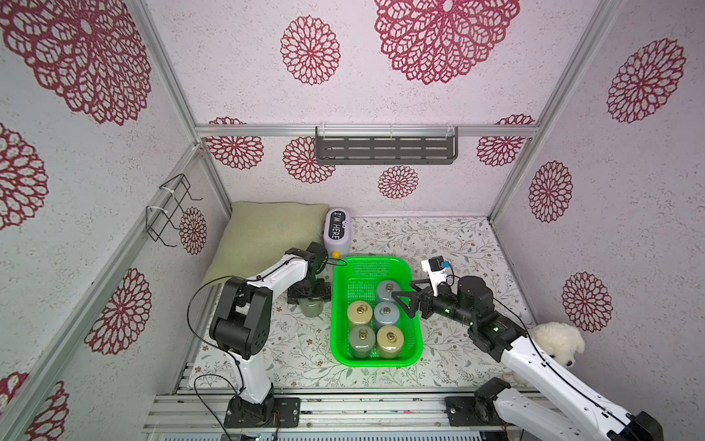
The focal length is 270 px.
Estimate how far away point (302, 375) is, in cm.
82.4
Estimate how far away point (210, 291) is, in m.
1.059
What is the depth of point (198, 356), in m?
0.864
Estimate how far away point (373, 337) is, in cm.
80.5
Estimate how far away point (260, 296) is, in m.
0.499
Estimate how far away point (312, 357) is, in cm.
85.8
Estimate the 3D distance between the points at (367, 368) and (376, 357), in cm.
4.5
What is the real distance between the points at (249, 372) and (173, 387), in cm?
48.0
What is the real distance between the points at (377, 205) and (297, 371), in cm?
75.0
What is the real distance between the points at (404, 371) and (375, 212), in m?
0.699
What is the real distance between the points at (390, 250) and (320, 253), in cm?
40.4
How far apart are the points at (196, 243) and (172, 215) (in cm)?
21.4
